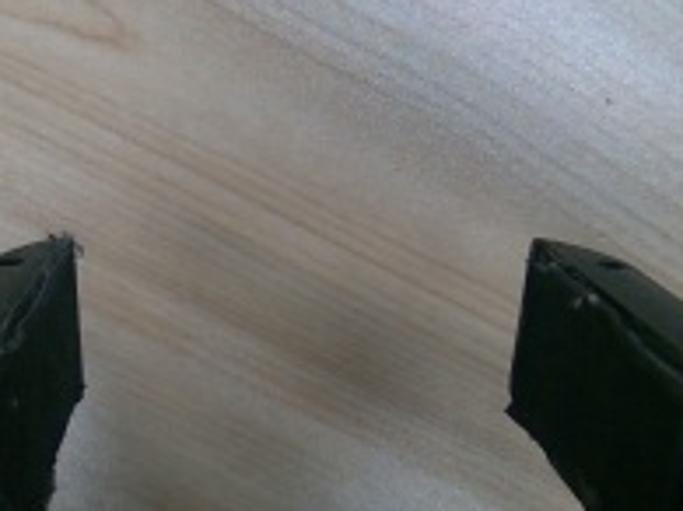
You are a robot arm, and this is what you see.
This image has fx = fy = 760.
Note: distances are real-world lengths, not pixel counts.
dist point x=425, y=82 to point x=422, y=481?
~2.6 in.
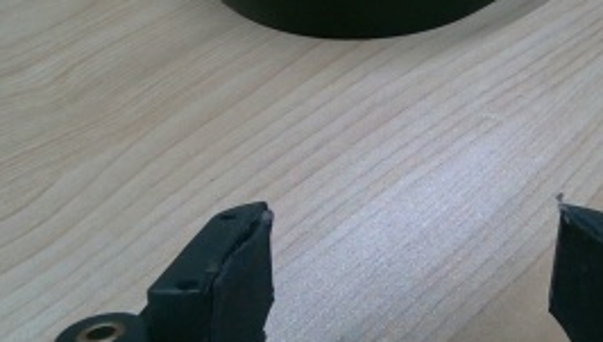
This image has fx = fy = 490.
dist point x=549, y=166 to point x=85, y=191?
~5.7 in.
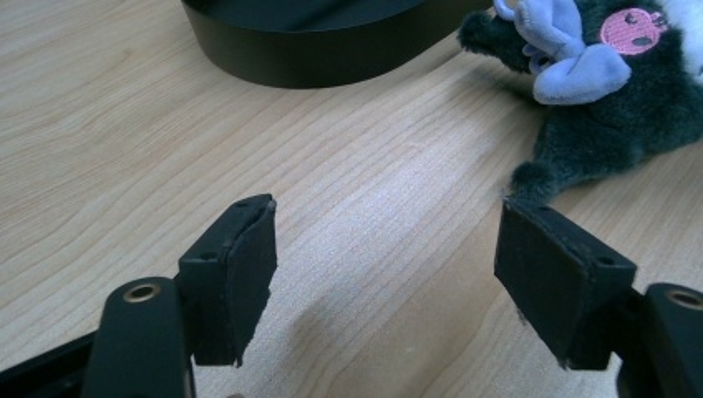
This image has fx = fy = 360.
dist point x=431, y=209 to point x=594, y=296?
~3.0 in.
